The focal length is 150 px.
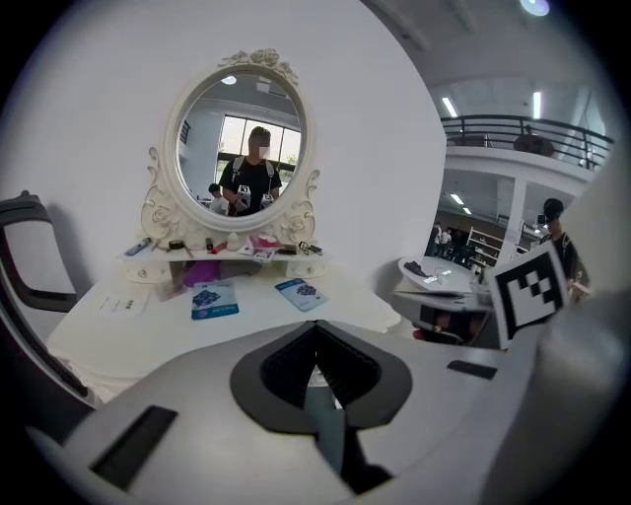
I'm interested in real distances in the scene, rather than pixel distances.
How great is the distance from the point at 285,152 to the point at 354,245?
560 mm

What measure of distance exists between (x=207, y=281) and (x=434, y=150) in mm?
1747

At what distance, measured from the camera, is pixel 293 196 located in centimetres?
54.1

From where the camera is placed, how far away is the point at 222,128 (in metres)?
0.365

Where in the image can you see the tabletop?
(149, 326)

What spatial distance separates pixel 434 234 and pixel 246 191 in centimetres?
648.4

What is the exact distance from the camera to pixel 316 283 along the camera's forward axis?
0.532m

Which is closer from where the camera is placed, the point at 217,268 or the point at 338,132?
the point at 217,268

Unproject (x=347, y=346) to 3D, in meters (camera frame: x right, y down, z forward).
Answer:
(0.018, 0.052, 0.072)

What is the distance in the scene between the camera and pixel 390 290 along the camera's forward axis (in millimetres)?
1212

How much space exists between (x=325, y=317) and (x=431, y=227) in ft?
4.997

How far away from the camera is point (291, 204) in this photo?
553mm

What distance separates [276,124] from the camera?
1.434ft

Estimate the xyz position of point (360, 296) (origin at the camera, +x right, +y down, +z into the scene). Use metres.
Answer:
(0.163, 0.162, 0.498)

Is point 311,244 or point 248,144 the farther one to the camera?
point 311,244

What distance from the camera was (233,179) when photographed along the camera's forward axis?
17.88 inches

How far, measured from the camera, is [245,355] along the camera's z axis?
60 millimetres
